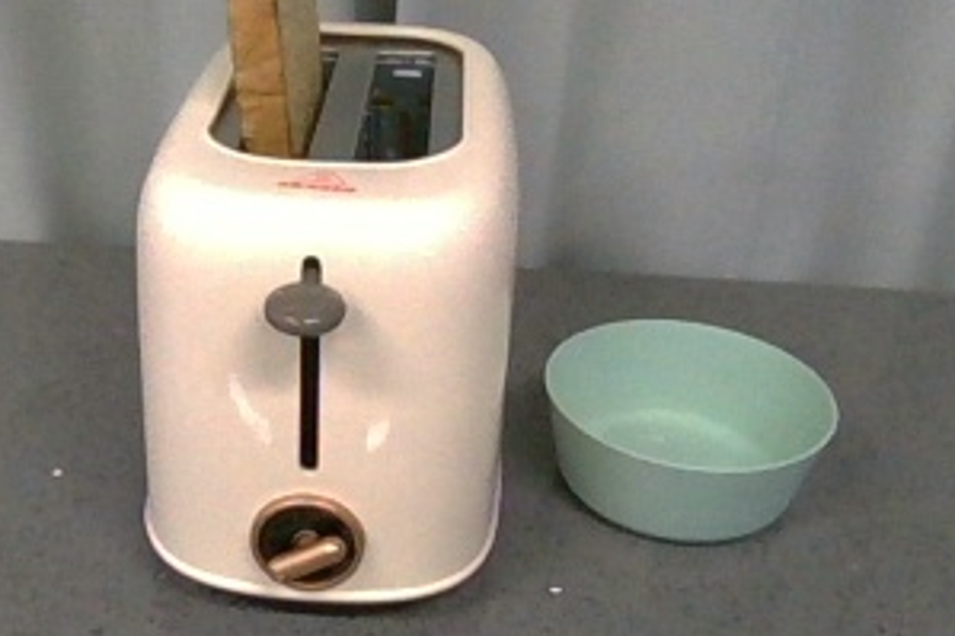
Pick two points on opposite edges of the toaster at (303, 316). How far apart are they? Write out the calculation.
True size: about 12.2 cm
Edges: (138, 316), (509, 316)
Apparent size = 509 - 138 = 371 px
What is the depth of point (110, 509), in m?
0.528
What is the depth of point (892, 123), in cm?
67.7
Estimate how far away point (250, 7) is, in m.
0.427
